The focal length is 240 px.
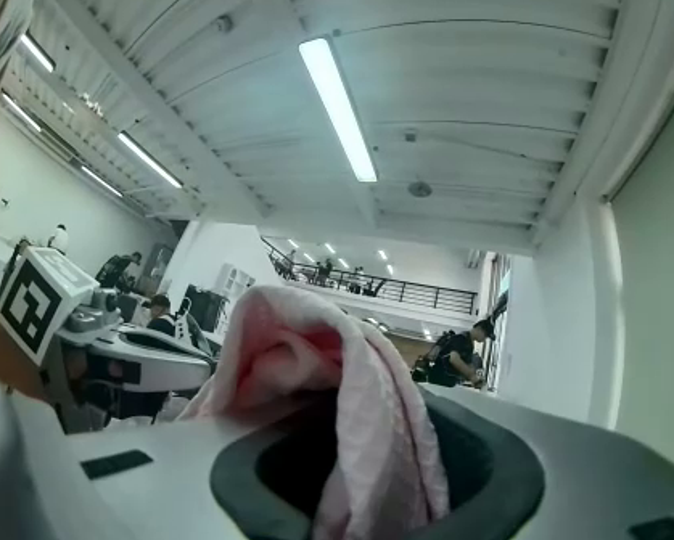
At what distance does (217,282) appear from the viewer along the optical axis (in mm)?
4829

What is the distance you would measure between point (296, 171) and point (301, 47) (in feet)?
5.786

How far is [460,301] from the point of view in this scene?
17.573 ft

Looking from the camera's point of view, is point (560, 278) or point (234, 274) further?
point (234, 274)

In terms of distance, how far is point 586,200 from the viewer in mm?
1176

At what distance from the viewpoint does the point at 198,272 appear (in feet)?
14.905

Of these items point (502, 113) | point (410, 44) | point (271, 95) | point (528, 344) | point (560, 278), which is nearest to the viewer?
point (410, 44)

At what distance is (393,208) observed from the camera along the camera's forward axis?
2877 millimetres

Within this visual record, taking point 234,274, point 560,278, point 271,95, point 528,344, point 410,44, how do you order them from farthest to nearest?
1. point 234,274
2. point 528,344
3. point 271,95
4. point 560,278
5. point 410,44

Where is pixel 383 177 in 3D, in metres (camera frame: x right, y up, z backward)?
(0.468, 0.969, -2.394)

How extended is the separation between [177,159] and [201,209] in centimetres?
143.4

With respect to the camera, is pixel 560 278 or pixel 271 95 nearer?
pixel 560 278

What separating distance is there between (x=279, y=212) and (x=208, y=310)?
234.0 centimetres

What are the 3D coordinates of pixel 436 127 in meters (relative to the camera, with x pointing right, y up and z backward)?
(0.742, 1.115, -1.604)

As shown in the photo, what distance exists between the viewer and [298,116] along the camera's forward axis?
6.500ft

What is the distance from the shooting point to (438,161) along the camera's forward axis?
6.311 feet

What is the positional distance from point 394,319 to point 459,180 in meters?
4.402

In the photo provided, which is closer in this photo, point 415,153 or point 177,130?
point 415,153

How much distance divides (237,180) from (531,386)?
174.87 inches

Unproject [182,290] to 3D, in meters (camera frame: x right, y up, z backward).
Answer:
(-2.889, -0.380, -4.294)

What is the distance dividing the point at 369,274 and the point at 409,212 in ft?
9.994

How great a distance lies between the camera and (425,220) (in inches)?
110.17

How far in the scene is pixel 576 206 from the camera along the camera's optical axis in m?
1.309
